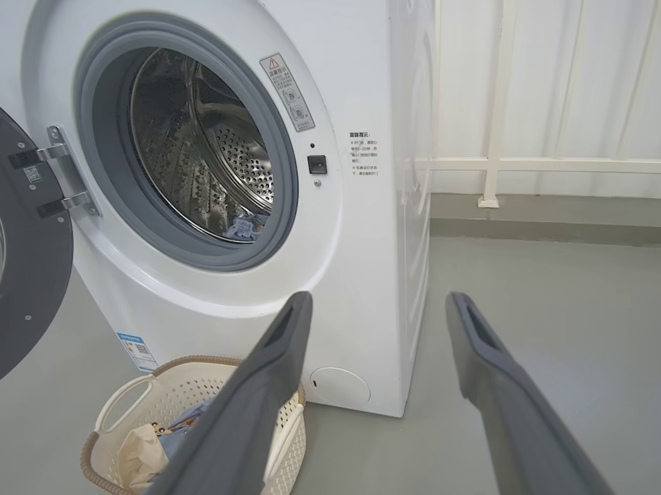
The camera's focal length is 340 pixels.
* **farther one between the white railing @ (x=616, y=167) and the spot at (x=37, y=212):** the white railing @ (x=616, y=167)
* **farther one between the spot at (x=101, y=473) and the spot at (x=151, y=395):** the spot at (x=151, y=395)
* **farther one between the spot at (x=220, y=47) and the spot at (x=649, y=269):** the spot at (x=649, y=269)
